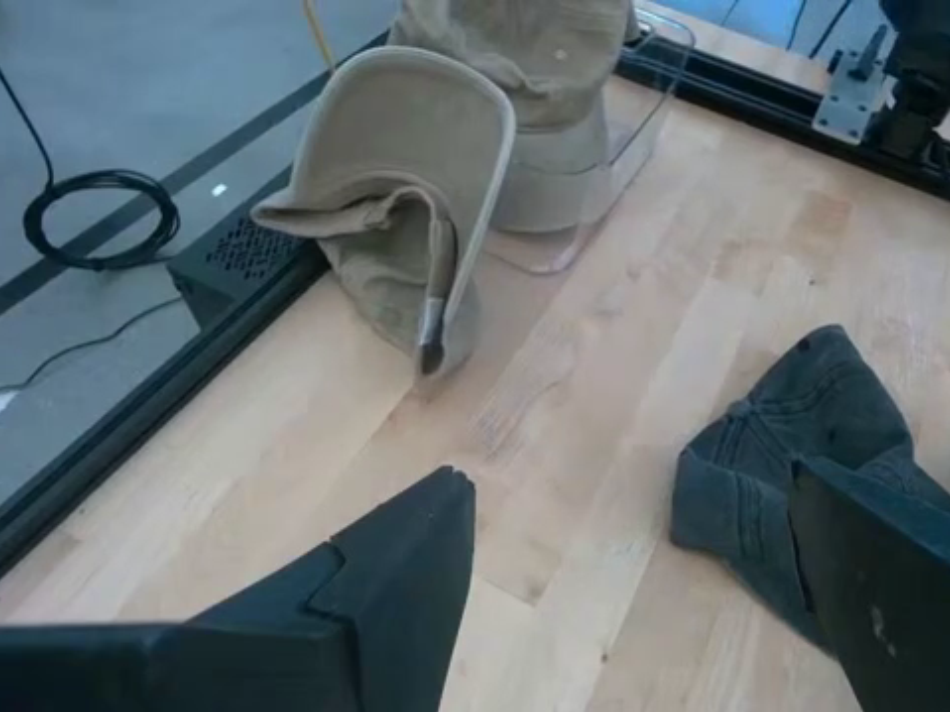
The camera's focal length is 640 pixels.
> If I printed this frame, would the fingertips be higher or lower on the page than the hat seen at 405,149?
Lower
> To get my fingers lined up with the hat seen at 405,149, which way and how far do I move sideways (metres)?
Left by 0.118 meters
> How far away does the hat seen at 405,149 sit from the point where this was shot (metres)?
0.426 meters
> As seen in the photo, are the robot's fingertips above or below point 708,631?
Above
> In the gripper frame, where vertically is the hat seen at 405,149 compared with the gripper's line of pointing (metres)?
Up by 0.044 meters
